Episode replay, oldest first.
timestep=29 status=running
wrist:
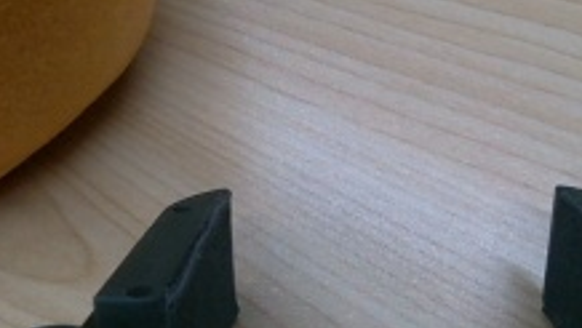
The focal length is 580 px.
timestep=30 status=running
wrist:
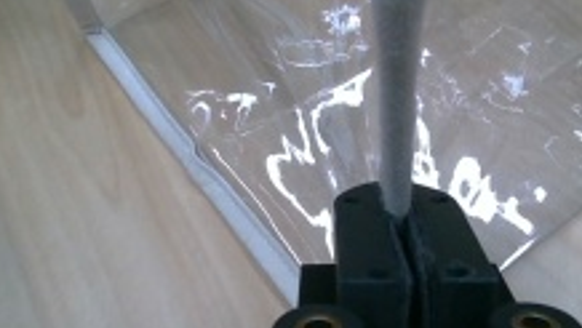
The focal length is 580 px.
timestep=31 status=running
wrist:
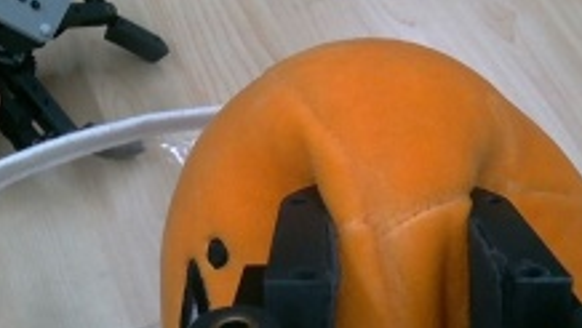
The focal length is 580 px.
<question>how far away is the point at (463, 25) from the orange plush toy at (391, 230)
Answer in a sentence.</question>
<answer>I get 400 millimetres.</answer>
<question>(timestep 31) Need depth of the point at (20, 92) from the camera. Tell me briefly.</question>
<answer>362 millimetres, roughly.</answer>
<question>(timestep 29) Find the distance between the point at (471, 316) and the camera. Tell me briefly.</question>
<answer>Roughly 104 millimetres from the viewpoint.</answer>
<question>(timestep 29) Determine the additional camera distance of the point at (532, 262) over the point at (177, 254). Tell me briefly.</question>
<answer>36 millimetres more distance.</answer>
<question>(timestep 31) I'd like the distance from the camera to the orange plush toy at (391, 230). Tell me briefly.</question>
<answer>Estimated at 81 millimetres.</answer>
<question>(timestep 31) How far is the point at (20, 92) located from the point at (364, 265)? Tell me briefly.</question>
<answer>approx 333 millimetres</answer>
